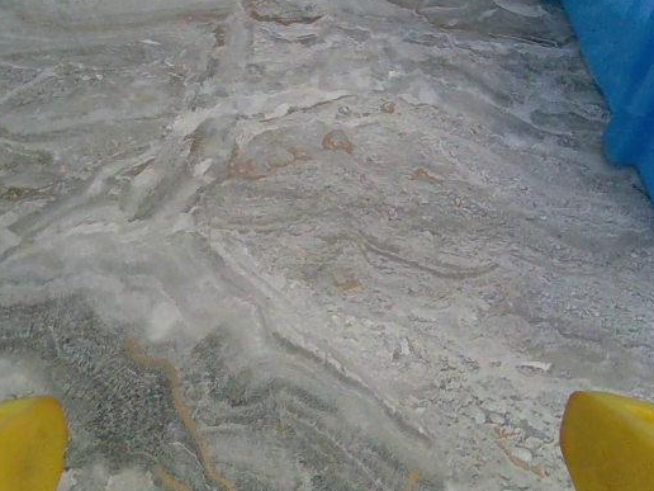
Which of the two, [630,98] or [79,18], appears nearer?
[630,98]

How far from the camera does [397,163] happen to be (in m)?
0.216

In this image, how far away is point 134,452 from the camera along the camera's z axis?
0.476 feet

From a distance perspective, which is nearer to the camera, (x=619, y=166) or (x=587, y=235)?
(x=587, y=235)

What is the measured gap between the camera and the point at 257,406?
0.153m

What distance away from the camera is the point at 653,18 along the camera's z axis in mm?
175

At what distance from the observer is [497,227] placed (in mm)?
194

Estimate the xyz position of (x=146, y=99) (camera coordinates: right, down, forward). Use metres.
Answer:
(-0.092, -0.074, 0.246)

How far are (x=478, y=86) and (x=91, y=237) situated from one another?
19.2 centimetres

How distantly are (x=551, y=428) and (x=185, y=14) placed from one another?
28.8 cm

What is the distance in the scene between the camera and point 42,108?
9.59 inches

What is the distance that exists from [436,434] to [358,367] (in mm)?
30

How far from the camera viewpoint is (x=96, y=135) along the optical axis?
0.757 ft

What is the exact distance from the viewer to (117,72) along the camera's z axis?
0.856ft

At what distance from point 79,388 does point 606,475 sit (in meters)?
0.146

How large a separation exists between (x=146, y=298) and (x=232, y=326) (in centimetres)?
3.5

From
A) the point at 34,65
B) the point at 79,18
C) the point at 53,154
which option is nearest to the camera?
the point at 53,154

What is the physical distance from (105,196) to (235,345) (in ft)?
0.307

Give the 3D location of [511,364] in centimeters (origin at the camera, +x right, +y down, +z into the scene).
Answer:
(5.8, 3.8, 16.1)

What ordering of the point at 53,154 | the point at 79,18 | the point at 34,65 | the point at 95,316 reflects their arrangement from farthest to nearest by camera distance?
the point at 79,18 → the point at 34,65 → the point at 53,154 → the point at 95,316

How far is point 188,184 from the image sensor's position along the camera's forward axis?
21.0 cm

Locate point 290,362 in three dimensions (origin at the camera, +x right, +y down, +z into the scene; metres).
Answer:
(-0.012, 0.038, 0.162)

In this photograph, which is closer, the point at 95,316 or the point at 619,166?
the point at 95,316
